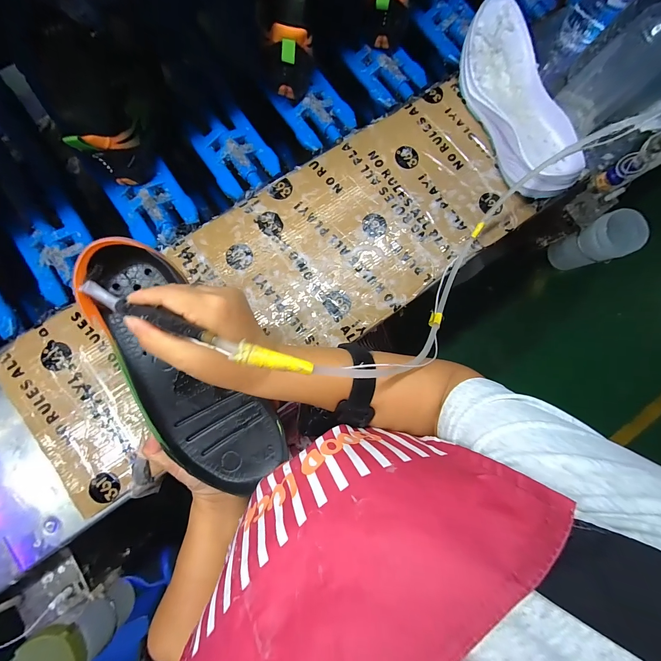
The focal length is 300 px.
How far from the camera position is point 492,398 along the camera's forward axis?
0.808ft

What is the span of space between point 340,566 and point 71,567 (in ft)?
1.487

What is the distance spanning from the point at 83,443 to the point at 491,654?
0.426 meters

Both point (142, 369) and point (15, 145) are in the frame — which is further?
point (15, 145)

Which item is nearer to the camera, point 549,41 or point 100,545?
point 100,545

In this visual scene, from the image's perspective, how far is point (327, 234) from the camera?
40.4 centimetres

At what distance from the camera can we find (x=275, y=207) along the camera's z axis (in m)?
0.405

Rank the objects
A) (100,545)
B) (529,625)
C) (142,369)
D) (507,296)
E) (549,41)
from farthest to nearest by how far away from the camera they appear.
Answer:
(507,296)
(549,41)
(100,545)
(142,369)
(529,625)

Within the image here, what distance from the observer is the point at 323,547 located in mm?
180

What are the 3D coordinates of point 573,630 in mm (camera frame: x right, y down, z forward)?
(97, 119, 123)

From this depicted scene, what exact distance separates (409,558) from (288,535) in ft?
0.263

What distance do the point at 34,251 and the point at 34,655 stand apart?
48.1cm

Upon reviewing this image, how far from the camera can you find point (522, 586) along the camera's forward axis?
0.135 m

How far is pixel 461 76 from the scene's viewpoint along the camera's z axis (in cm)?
42.4

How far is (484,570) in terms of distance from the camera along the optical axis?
0.142 meters

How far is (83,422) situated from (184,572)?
20.8cm

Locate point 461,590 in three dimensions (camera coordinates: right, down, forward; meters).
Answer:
(0.059, 0.116, 0.139)

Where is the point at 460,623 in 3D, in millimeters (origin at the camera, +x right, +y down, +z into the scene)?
(56, 125, 132)

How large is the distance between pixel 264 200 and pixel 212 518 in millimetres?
378

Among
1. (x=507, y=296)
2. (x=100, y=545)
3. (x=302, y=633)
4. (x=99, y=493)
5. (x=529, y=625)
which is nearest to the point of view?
(x=529, y=625)

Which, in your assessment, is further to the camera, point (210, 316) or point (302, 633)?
point (210, 316)

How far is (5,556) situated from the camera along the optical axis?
35.1cm

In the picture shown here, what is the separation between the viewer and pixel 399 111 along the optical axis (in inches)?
16.99
